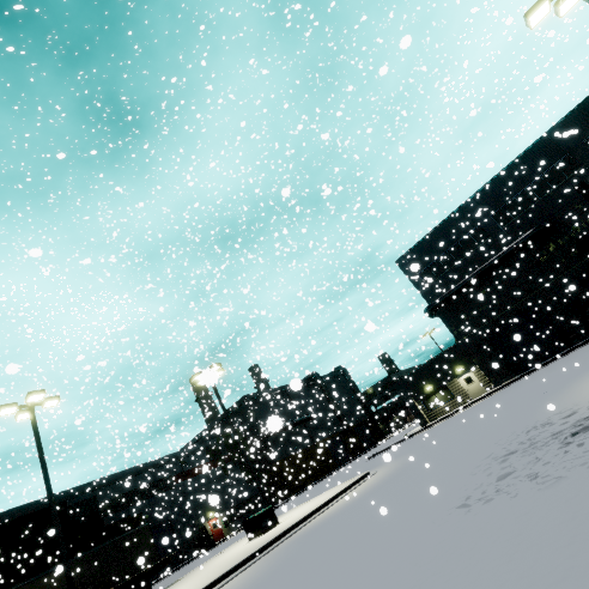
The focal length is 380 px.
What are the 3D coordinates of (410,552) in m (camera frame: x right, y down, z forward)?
(1.80, 4.10, 6.18)

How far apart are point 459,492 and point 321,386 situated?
66334 millimetres

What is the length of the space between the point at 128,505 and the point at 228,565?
29.9 metres

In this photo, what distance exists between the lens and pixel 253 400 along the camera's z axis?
6070 centimetres

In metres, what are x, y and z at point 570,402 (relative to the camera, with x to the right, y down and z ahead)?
(7.57, 3.03, 11.27)

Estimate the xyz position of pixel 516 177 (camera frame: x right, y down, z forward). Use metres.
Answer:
(18.99, -10.03, 35.19)

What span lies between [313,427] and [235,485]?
20.8 metres

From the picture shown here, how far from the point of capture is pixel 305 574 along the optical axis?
835 cm

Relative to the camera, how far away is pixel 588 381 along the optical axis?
13.2m

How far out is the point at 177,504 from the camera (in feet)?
137

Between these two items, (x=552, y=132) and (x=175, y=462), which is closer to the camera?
(x=552, y=132)

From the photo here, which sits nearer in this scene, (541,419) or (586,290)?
(541,419)

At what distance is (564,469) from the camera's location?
242 inches

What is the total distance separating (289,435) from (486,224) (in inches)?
1663

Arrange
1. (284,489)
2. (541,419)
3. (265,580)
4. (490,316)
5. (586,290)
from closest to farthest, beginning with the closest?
(265,580)
(541,419)
(586,290)
(490,316)
(284,489)

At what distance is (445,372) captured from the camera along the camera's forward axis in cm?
3815

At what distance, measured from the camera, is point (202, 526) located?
42025mm

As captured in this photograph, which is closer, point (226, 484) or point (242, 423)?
point (226, 484)

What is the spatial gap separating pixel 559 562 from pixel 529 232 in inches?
1377

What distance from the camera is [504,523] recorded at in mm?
5302

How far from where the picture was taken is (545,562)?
387 centimetres

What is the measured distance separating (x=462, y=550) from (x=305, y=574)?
4.67 m

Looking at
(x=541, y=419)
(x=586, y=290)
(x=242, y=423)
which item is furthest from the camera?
(x=242, y=423)
